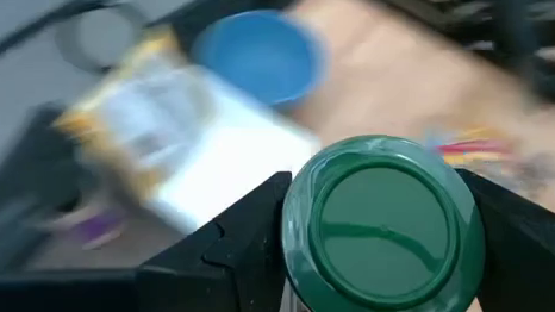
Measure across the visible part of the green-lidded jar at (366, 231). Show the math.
Physical size ≈ 4.3 cm
Endpoints: (282, 231), (482, 231)
Size in the image = 482 - 282 = 200 px
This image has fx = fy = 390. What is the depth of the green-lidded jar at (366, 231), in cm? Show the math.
Distance = focal length · physical size / size in the image = 390 · 4.3 / 200 = 8.4 cm
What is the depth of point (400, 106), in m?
0.56
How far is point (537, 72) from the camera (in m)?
0.22
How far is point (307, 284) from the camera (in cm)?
7.6
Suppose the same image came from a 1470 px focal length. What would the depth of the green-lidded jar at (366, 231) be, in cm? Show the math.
Distance = focal length · physical size / size in the image = 1470 · 4.3 / 200 = 31.6 cm
